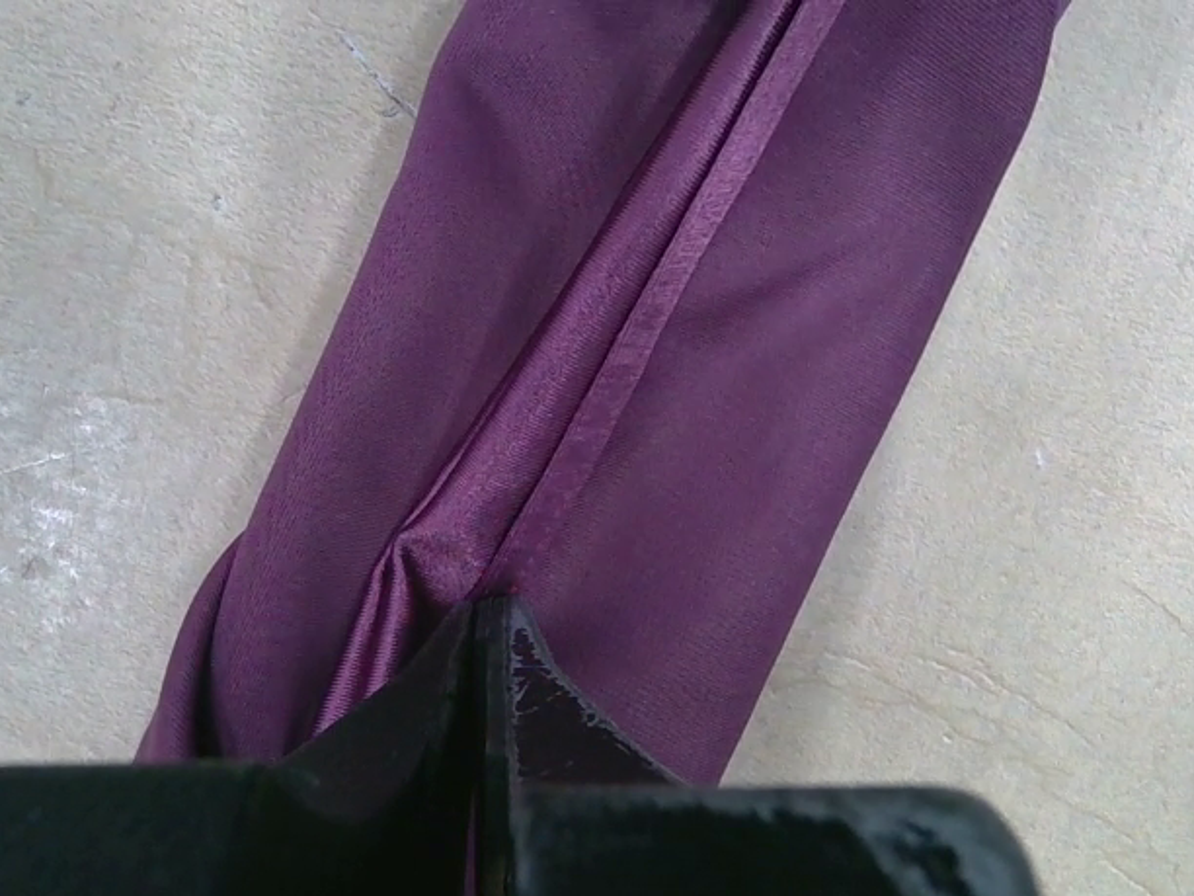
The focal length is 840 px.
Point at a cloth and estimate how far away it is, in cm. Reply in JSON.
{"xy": [697, 180], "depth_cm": 14.6}
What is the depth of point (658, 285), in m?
0.148
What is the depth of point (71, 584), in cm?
14.5
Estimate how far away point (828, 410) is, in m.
0.159
